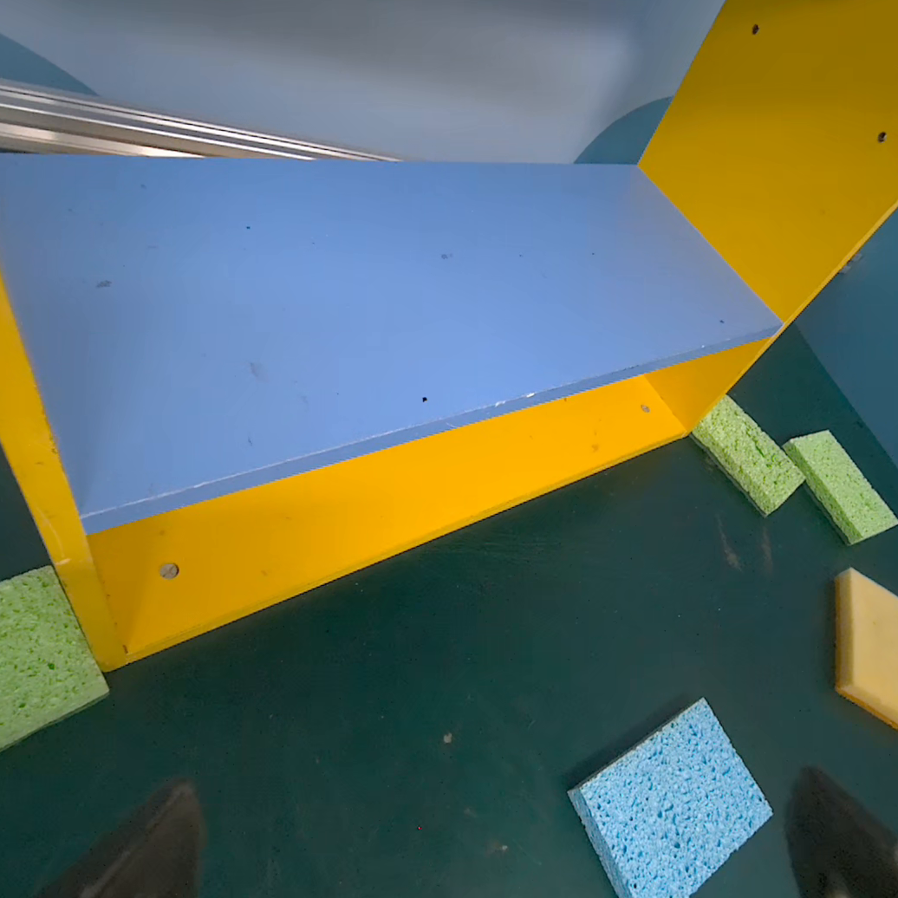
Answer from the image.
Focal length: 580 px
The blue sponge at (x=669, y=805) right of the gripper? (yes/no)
yes
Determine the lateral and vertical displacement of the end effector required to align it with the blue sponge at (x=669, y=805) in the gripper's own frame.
right by 4.4 in / down by 9.7 in
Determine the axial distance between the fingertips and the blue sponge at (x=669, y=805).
6.5 in
